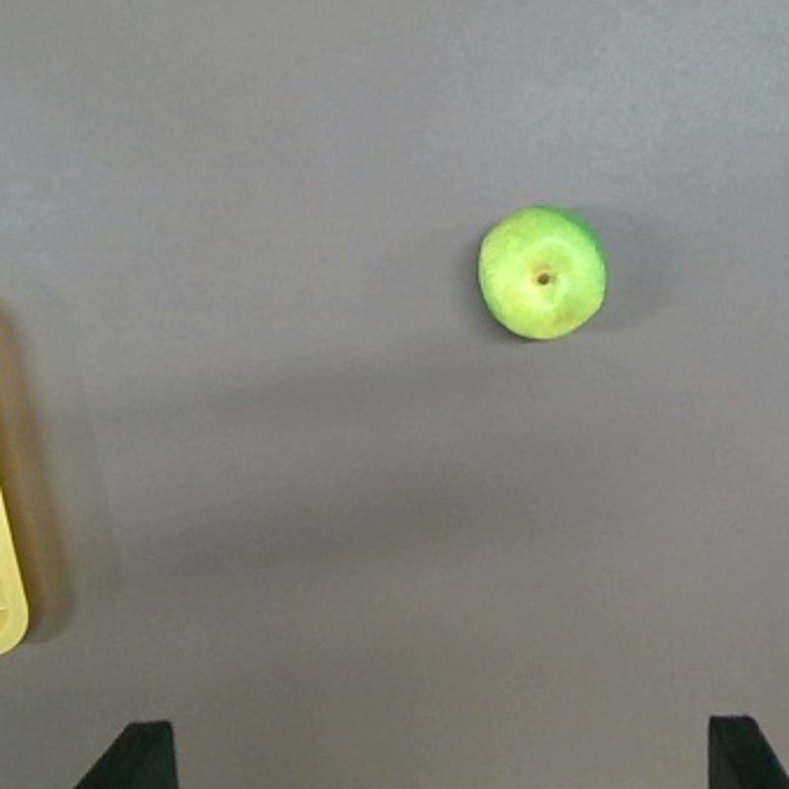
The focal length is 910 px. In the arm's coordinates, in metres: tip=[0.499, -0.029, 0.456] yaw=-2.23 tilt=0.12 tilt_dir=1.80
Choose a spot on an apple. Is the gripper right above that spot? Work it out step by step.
Apple: pixel (540, 262)
Where the gripper would land: (529, 357)
Offset right in the picture ≈ 0.008 m
Offset up in the picture ≈ 0.066 m
Picture right, in the arm's axes = (cos(yaw), sin(yaw)) = (cos(-2.23), sin(-2.23)) = (-0.612, -0.790)
Picture up, in the arm's axes = (-sin(yaw), cos(yaw)) = (0.790, -0.612)
Move = offset right × picture right + offset up × picture up = 0.008 × (-0.612, -0.790) + 0.066 × (0.790, -0.612) = (0.047, -0.047) m
Goal = tip + move = (0.499, -0.029) + (0.047, -0.047) = (0.546, -0.076) m
Distance to move = √(0.047² + (-0.047)²) = 0.066 m
Lined up (within 0.02 m)? 0.066 ≥ 0.02, so no
